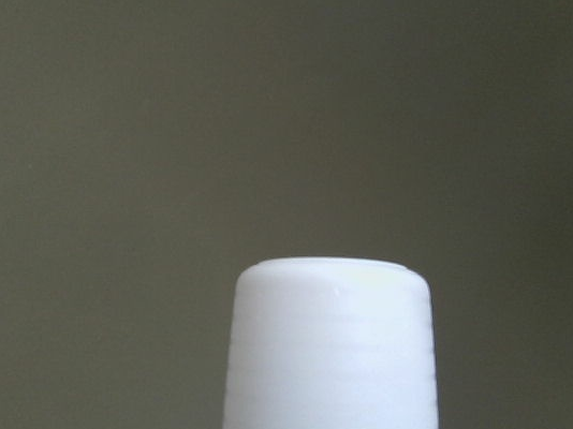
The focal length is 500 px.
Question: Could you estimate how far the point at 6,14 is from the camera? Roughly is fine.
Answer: 29 cm.

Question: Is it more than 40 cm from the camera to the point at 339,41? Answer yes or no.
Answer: No.

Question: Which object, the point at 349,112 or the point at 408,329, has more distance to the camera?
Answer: The point at 349,112.

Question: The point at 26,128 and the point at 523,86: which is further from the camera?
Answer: The point at 26,128.

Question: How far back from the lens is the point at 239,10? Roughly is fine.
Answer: 27 cm.

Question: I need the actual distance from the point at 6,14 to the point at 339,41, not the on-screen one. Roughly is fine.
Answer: 19 cm.

